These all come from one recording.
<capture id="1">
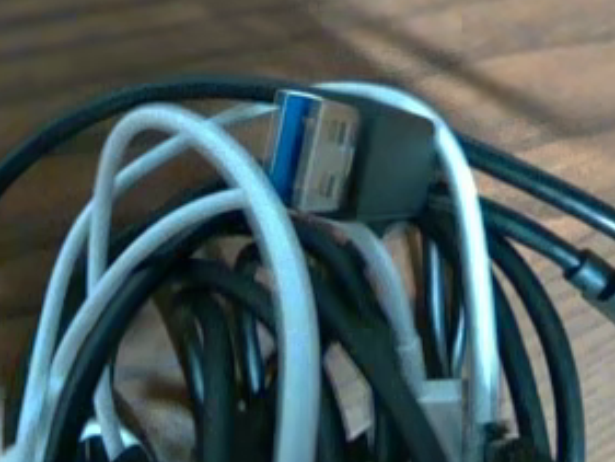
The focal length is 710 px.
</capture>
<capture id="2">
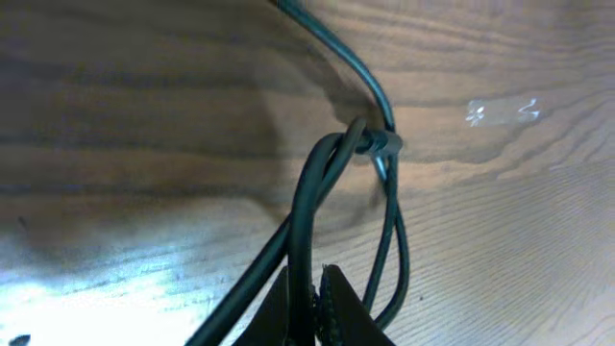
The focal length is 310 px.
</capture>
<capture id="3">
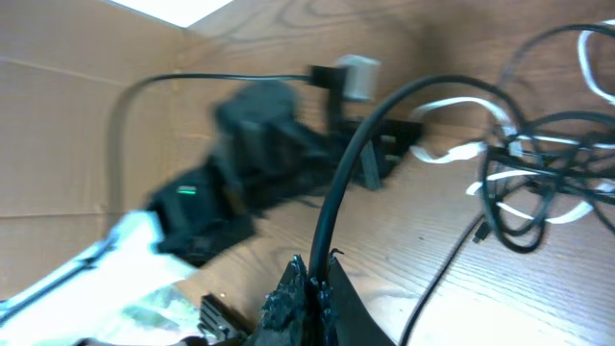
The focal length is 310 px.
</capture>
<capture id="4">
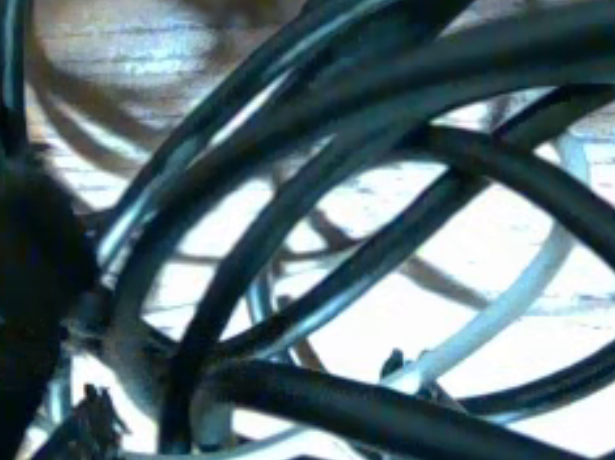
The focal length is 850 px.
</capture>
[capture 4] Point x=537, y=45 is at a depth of 85 millimetres.
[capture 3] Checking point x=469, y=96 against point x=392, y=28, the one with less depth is point x=469, y=96.
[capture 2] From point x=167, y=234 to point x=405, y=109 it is 119 millimetres.
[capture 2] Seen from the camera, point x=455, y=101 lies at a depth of 172 millimetres.
